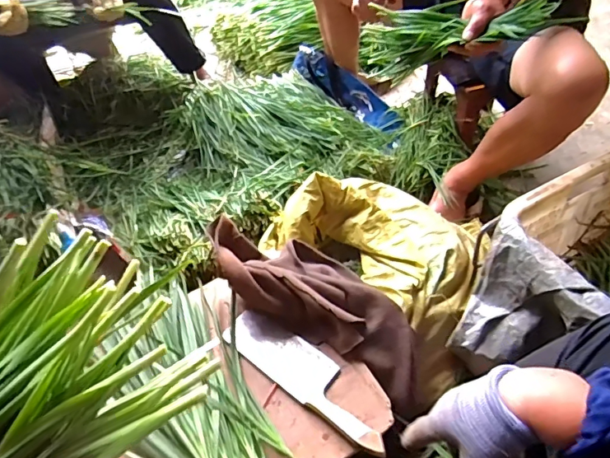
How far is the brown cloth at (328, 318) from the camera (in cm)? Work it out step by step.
Opposite edges: (208, 226), (415, 371)
Actual size ≈ 38.9 cm
Apparent size = √((415 − 208)² + (371 − 226)²) = 253 px
Focal length ≈ 470 px
Distance from the camera = focal length × actual size ÷ apparent size = 470 × 38.9 ÷ 253 = 72.3 cm
